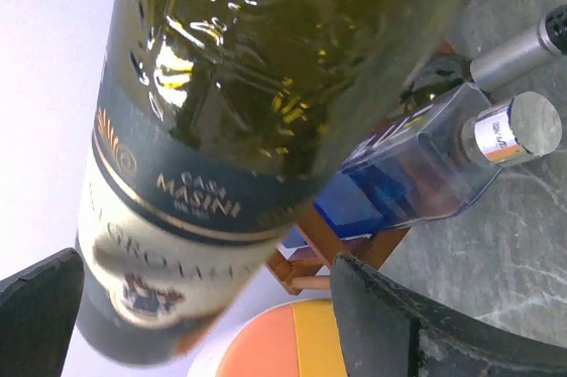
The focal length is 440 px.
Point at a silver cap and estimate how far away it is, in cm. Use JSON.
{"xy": [518, 126], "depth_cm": 21.0}
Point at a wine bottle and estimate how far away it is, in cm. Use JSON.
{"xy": [264, 54], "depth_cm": 8.6}
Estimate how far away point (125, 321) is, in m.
0.16
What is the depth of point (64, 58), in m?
0.58
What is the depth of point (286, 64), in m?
0.09
